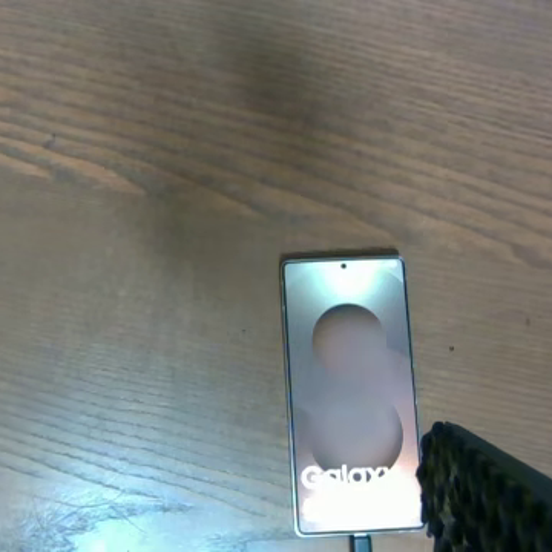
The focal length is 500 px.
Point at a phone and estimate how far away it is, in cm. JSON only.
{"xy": [344, 290], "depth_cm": 30.4}
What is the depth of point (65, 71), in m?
0.326
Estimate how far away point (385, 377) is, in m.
0.298
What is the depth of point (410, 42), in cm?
33.8
